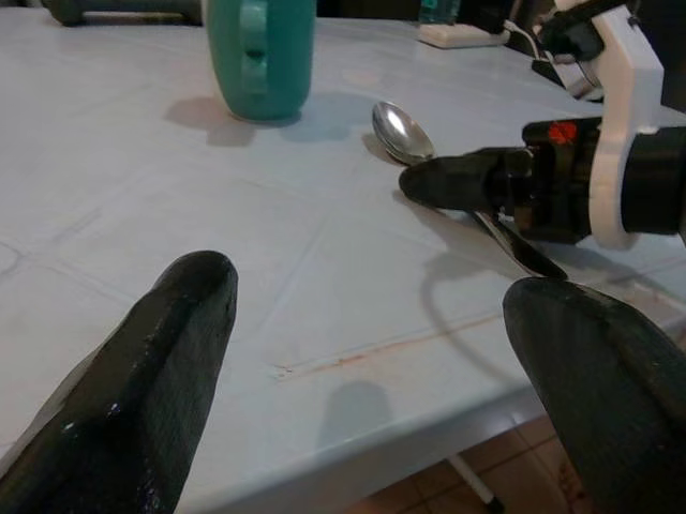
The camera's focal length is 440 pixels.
closer: point (283, 336) or point (289, 194): point (283, 336)
range to point (466, 320): 190 mm
depth of point (367, 285): 200 mm
farther from camera (point (222, 154) vs point (24, 229)): point (222, 154)
point (233, 29) distance to camera: 280 mm
